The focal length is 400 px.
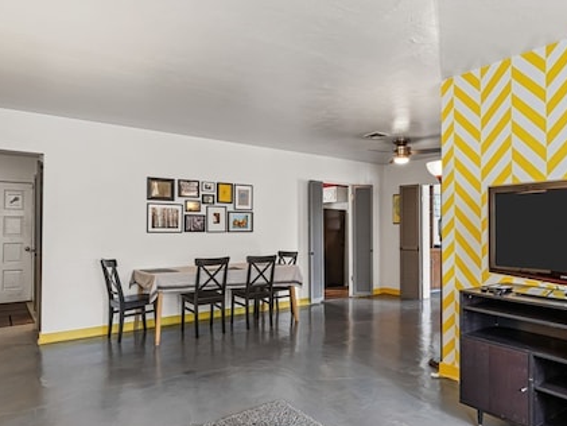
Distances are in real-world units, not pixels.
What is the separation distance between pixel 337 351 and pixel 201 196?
9.71ft

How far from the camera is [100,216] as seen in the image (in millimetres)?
5075

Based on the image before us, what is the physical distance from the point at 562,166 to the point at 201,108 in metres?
3.39

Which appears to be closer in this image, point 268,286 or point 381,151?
point 268,286

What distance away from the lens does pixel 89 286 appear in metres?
4.95

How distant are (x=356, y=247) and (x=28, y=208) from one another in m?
5.83

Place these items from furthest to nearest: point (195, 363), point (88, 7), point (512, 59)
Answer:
point (195, 363)
point (512, 59)
point (88, 7)

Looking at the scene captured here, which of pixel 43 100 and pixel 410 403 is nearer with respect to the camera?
pixel 410 403

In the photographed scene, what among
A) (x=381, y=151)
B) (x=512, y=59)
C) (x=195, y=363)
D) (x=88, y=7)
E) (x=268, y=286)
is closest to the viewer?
(x=88, y=7)

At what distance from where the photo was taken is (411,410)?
8.68 ft

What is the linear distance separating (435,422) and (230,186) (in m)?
4.37

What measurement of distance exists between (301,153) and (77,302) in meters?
3.91

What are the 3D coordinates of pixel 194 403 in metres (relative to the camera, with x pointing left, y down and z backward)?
(0.64, 1.39, -2.92)

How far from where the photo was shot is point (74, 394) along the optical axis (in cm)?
317

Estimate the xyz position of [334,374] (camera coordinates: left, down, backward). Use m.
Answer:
(-0.45, 1.41, -3.40)

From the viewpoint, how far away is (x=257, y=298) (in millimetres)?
5287

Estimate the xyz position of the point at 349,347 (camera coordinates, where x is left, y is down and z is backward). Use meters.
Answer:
(-0.72, 1.44, -4.18)

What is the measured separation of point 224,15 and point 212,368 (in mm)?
2840

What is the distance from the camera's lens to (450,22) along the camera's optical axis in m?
2.49

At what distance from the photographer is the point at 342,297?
7.40 m

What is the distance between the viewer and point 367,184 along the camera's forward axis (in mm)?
7672

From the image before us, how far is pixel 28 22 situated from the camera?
2.68 meters
